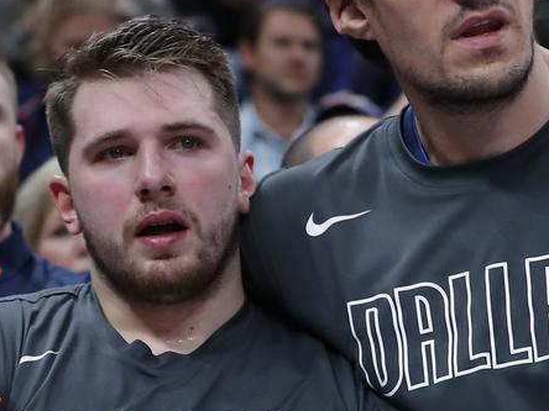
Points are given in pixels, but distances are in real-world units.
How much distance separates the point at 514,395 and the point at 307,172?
50 cm

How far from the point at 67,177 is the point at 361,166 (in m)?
0.41

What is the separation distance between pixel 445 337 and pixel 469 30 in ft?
1.32

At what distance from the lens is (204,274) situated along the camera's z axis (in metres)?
2.44

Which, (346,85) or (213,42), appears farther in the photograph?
(346,85)

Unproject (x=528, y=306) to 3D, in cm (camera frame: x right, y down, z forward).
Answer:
(32, 13, 225)

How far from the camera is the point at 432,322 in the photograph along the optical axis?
2.30 m

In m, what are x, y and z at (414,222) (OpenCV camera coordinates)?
(0.19, 0.02, 2.38)

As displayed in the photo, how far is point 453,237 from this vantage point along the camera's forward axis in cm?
233

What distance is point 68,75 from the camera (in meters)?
2.56

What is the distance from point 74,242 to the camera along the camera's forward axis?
4.10m

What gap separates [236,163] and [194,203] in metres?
0.12

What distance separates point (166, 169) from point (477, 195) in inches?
16.7

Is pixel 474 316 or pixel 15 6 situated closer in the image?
pixel 474 316

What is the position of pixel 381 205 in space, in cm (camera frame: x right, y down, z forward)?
(15, 0, 243)

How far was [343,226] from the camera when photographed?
2.44 metres

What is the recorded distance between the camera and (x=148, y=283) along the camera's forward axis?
2.42m

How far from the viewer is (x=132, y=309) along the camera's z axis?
98.3 inches

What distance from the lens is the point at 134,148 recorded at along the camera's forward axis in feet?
8.11

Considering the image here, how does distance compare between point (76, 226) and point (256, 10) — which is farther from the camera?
point (256, 10)

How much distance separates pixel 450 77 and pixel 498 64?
65 millimetres
